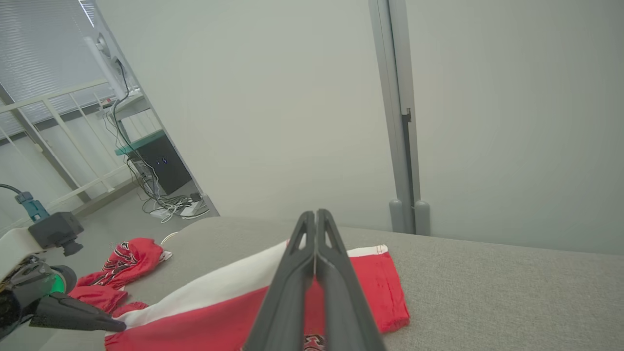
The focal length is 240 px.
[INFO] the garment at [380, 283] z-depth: 0.322 m
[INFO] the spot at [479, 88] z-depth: 0.468 m
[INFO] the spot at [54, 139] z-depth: 2.059 m
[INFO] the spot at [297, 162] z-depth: 0.806 m
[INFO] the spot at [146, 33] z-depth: 0.795 m
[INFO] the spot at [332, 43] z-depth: 0.553 m
